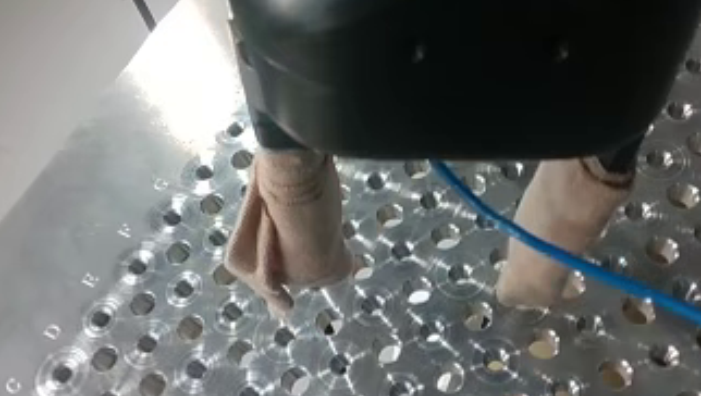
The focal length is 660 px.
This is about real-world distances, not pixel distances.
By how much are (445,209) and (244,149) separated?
0.079 meters

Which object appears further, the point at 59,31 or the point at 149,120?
the point at 59,31

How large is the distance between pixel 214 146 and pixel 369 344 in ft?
0.323

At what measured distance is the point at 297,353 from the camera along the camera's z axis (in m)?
0.199

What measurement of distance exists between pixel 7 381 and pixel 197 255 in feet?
0.230

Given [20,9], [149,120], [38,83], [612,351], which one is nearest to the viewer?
[612,351]

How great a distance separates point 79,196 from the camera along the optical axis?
24.9cm

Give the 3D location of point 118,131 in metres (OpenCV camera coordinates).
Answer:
(-0.089, -0.025, 0.262)

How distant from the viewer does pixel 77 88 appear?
133.0cm

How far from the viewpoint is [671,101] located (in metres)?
0.214

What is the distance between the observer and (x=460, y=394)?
182 mm

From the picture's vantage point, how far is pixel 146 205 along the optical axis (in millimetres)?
241

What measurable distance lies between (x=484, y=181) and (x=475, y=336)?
0.053 metres

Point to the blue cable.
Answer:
(632, 292)

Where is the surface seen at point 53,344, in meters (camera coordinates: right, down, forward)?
(-0.096, 0.048, 0.220)

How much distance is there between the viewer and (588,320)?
184 millimetres

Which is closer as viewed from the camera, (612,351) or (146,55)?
(612,351)

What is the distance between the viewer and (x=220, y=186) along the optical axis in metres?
0.238
